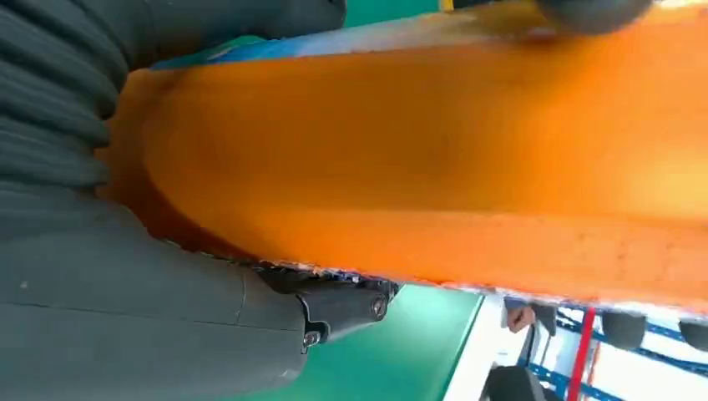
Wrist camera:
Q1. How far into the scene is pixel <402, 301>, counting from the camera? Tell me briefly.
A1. Depth: 49.1 cm.

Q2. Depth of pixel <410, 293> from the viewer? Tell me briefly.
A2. Roughly 50.5 cm.

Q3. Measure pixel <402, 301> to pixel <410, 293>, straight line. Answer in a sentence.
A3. That's roughly 2.0 cm.

